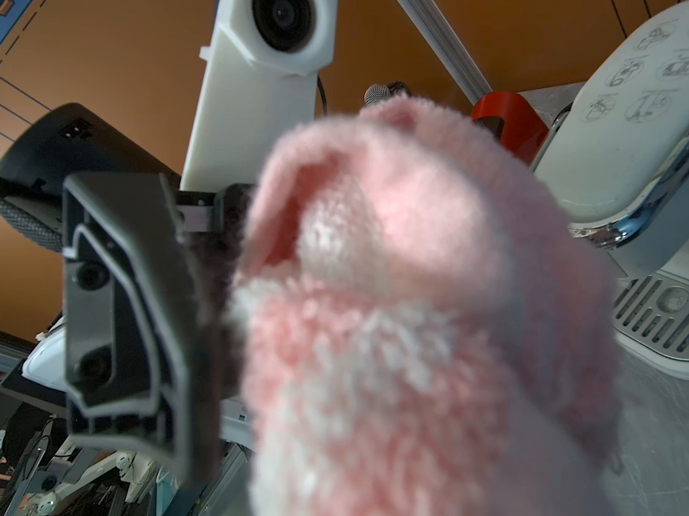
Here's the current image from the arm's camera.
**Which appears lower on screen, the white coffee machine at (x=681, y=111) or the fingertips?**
the fingertips

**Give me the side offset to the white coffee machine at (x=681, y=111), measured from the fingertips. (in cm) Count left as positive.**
-18.6

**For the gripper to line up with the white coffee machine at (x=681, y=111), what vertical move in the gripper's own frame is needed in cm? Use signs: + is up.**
6.8

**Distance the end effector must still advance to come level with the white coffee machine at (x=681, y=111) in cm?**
13.5

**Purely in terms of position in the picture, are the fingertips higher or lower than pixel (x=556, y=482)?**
higher

